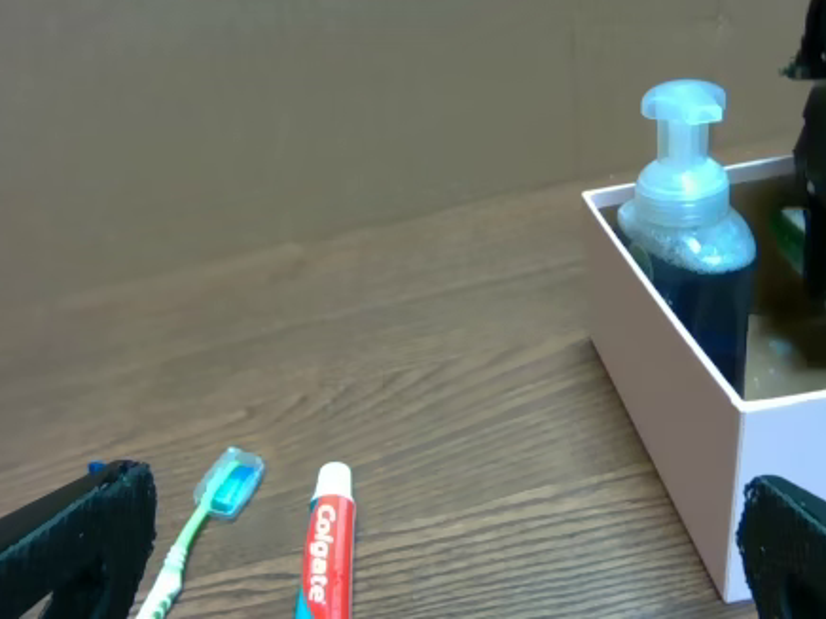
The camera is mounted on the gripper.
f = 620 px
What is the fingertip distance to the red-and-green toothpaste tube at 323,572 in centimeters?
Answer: 19.7
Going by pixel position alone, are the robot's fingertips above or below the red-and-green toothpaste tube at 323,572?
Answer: above
